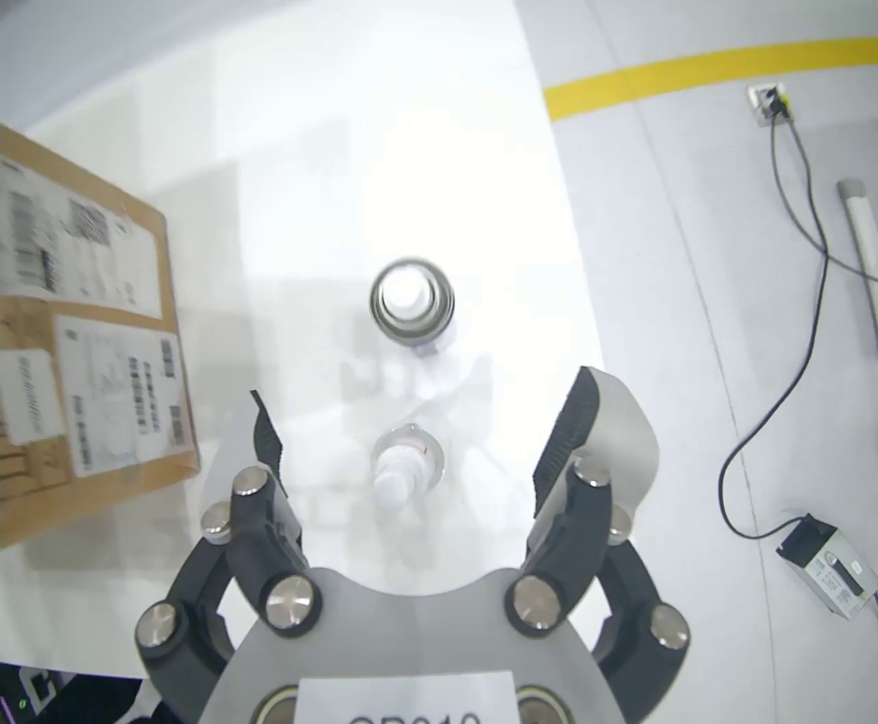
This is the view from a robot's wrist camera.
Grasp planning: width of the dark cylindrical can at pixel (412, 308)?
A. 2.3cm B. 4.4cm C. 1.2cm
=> B
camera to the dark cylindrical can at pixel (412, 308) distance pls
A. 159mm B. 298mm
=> A
